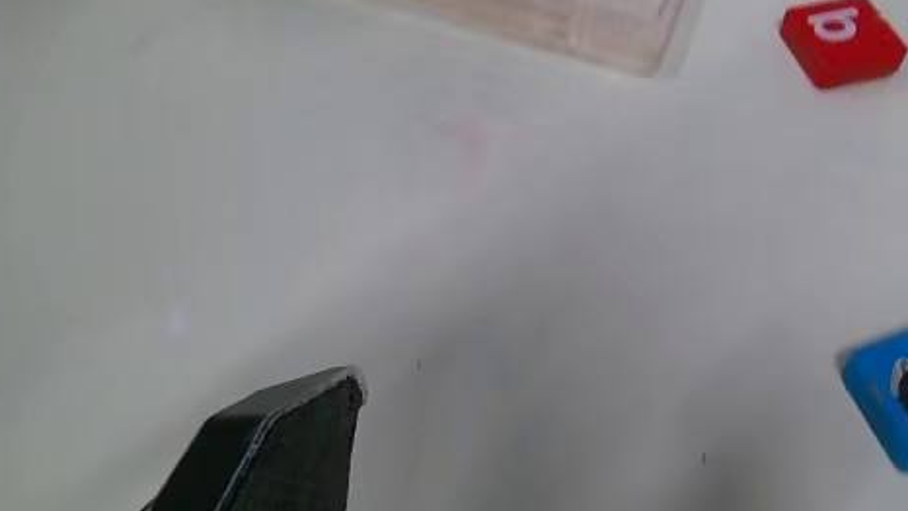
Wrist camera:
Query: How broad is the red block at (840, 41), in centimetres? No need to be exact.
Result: My estimate is 3 cm.
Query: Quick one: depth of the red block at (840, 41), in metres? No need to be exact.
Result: Roughly 0.24 m.
